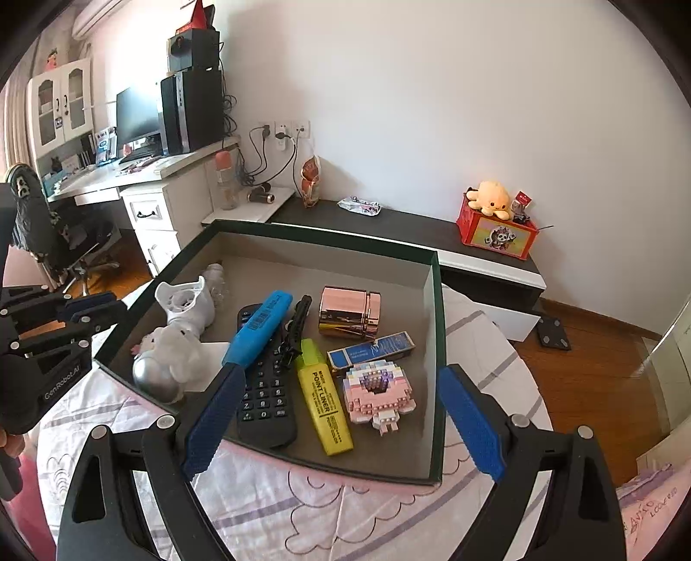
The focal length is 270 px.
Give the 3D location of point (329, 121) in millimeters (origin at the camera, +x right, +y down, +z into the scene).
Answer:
(-47, -753, 980)

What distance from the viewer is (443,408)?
0.499 feet

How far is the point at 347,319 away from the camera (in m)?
0.228

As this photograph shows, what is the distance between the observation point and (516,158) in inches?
34.38

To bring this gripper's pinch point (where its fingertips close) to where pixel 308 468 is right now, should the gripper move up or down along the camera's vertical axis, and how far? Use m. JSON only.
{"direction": "down", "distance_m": 0.063}

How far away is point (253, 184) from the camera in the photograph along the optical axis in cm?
121.9

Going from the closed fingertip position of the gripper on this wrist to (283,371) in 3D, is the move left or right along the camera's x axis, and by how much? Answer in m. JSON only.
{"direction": "left", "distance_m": 0.047}

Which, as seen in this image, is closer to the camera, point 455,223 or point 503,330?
point 503,330

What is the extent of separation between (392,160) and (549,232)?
89.1cm

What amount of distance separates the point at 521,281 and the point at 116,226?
9.030ft

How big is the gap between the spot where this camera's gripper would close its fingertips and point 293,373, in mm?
102

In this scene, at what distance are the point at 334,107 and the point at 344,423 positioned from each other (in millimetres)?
1169

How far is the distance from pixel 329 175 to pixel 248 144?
0.435m

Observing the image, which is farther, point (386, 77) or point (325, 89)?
point (325, 89)

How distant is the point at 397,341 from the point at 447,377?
136mm

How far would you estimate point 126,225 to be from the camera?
65.65 inches

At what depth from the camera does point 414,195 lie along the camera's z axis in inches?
44.69

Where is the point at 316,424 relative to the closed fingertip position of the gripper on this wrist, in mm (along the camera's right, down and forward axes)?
(-19, 59, 51)

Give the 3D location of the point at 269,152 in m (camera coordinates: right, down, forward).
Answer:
(-0.337, -0.679, 1.106)

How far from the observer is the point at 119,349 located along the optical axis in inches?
7.04

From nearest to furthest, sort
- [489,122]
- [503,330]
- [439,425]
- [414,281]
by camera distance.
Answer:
[439,425] < [414,281] < [489,122] < [503,330]

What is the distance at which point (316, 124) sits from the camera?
997mm

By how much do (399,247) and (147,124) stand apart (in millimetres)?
1509

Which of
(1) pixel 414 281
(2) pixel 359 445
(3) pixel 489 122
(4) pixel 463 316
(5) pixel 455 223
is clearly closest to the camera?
(2) pixel 359 445

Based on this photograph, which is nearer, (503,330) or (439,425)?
(439,425)

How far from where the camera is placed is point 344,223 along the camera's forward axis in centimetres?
105.5

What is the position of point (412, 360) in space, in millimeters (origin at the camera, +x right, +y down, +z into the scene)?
(67, 61, 235)
